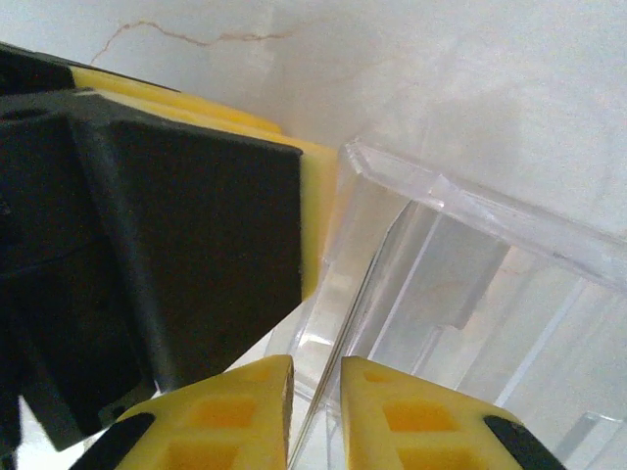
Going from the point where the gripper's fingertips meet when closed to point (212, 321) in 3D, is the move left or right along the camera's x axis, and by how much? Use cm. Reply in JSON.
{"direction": "left", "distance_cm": 2.1}

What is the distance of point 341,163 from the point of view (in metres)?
0.135

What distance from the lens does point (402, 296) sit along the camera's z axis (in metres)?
0.138

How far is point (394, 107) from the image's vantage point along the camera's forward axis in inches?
4.91

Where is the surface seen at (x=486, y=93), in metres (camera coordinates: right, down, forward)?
(0.052, -0.043, 0.115)

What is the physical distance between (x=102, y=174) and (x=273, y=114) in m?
0.094

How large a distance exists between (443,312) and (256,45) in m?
0.115

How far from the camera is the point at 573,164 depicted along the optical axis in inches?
4.37

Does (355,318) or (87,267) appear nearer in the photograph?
(87,267)

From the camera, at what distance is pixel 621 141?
0.348 feet

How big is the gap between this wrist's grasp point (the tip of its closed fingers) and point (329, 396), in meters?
0.072

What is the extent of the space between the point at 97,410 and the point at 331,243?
0.296ft

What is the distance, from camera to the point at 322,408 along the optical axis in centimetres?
16.1

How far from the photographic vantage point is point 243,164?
6.5 centimetres

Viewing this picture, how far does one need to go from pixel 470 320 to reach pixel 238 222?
3.83 inches

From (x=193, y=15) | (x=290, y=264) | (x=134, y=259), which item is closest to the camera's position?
(x=134, y=259)

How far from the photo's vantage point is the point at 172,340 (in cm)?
7.1

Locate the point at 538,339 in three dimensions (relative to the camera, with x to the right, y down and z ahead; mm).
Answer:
(74, 34, 125)

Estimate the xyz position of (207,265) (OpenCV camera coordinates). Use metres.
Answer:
(-0.019, 0.005, 0.068)

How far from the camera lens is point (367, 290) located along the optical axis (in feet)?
0.466

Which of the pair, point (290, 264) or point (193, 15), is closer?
point (290, 264)

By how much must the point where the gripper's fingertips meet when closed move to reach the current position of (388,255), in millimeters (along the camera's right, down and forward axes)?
(26, -27, 42)

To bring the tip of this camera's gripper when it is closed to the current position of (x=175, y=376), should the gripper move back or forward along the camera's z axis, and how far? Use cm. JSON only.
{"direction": "back", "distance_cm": 1.9}

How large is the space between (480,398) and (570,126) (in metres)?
0.094

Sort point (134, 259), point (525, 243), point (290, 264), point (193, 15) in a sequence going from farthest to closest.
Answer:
point (193, 15)
point (525, 243)
point (290, 264)
point (134, 259)

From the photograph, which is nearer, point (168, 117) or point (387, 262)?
point (168, 117)

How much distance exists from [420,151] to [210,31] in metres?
0.089
